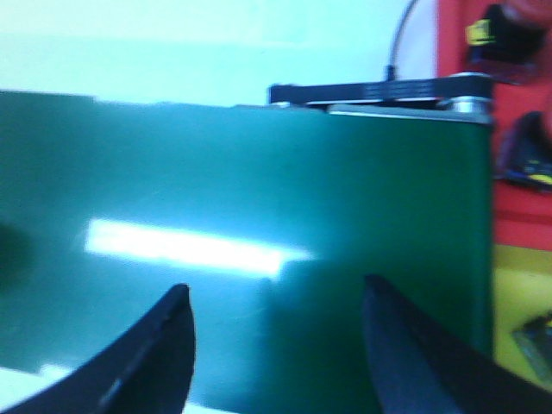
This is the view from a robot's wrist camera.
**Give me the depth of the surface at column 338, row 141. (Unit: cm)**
about 21 centimetres

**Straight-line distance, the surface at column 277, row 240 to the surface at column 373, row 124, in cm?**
about 7 centimetres

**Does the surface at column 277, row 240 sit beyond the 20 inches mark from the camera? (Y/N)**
N

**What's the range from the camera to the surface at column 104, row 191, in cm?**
about 22 centimetres

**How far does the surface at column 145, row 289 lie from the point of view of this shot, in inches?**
about 8 inches

